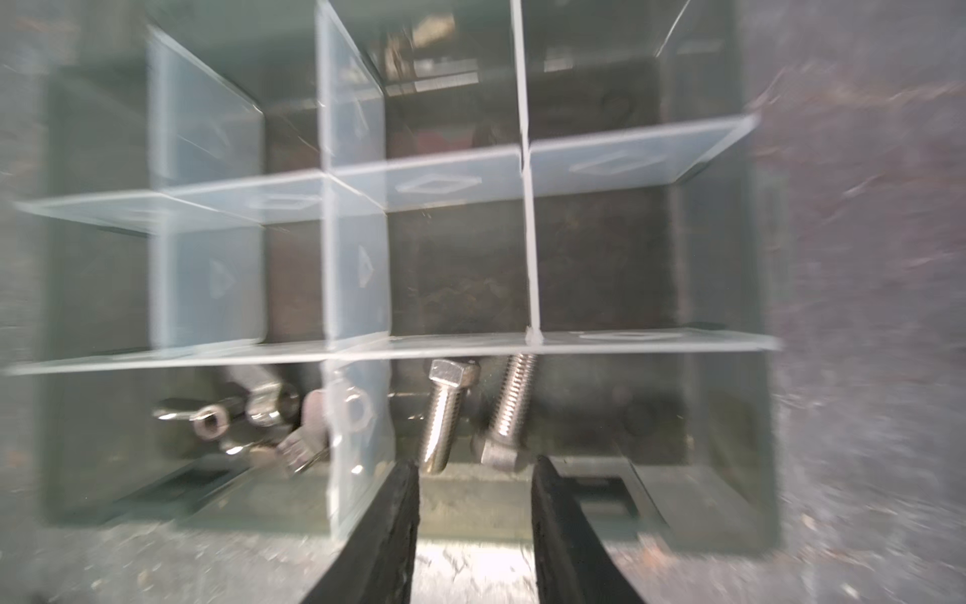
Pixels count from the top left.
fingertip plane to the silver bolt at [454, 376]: 6cm.
